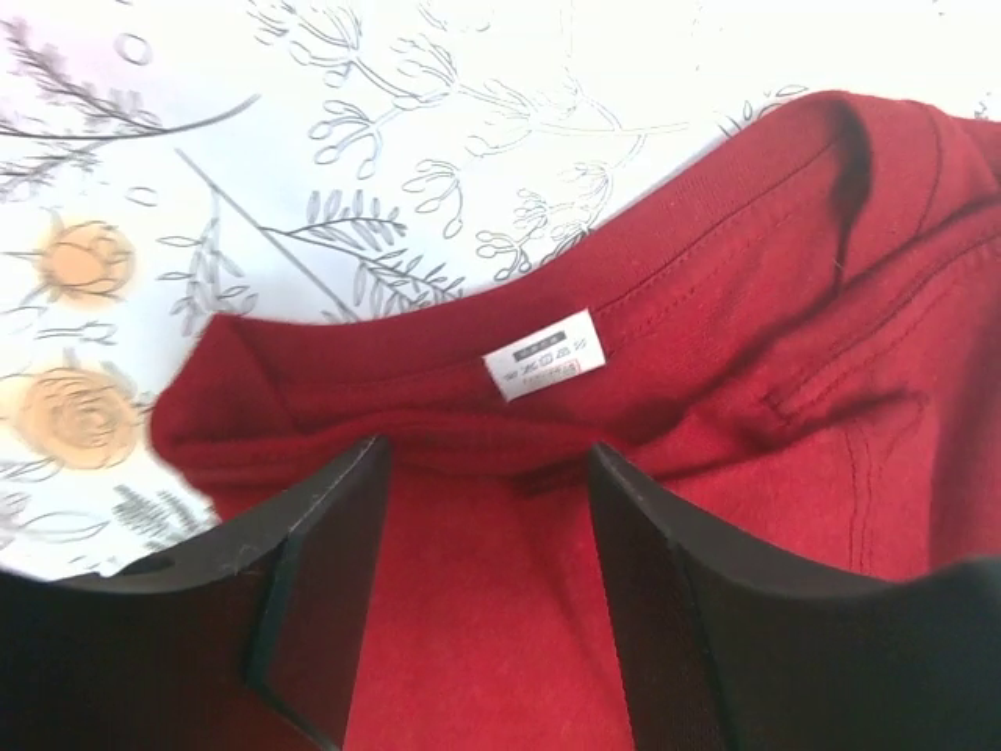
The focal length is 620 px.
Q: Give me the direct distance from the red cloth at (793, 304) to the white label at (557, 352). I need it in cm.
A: About 6.4 cm apart.
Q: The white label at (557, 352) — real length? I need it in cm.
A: Maybe 2.7 cm.
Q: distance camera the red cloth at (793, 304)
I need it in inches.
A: Estimated at 6.2 in.
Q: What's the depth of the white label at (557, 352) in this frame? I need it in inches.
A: About 5.9 in.
